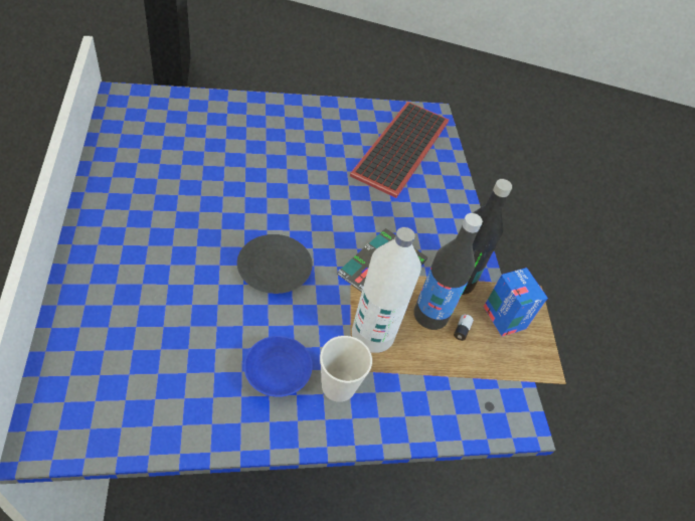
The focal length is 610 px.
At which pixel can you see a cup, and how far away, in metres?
(345, 366), 1.148 metres

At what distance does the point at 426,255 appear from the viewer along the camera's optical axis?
1.374 meters

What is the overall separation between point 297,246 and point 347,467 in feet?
2.956

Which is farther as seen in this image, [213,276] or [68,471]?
[213,276]

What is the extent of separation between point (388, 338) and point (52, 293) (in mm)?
654

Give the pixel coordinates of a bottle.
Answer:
(448, 277)

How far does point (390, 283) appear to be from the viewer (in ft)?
3.338

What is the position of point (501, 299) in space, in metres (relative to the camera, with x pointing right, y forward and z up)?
(0.315, 1.233, -0.079)

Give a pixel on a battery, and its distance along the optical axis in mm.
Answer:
[463,327], 1233 mm

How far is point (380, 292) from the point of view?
1.046 m

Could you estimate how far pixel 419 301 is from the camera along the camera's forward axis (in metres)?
1.225

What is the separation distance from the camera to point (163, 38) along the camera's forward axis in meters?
2.568

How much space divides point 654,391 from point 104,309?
1.963 metres

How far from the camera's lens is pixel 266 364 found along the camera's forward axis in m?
1.148

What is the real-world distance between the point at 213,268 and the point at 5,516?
104.1 cm

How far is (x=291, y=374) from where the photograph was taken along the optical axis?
3.748 feet

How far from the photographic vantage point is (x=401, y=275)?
1011 mm

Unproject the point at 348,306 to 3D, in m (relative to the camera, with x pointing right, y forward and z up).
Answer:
(0.003, 1.260, -0.095)

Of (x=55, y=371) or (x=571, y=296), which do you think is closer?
(x=55, y=371)

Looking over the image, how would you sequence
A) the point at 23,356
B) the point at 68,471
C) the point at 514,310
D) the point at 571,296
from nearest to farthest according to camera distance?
the point at 68,471 → the point at 23,356 → the point at 514,310 → the point at 571,296

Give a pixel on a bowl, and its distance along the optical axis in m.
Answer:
(278, 366), 1.149 m
